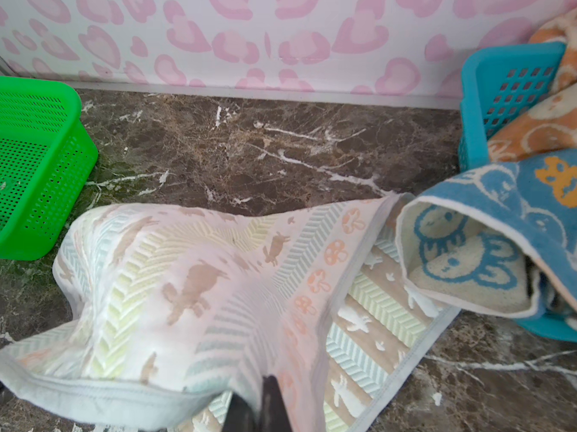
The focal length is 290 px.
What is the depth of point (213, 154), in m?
0.443
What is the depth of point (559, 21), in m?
0.284
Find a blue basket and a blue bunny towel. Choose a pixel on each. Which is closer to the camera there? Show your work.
Blue basket: pixel (509, 74), depth ≈ 29.9 cm
Blue bunny towel: pixel (506, 224), depth ≈ 19.8 cm
Compare the depths: 19.8 < 29.9
Answer: blue bunny towel
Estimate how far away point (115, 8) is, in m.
0.435
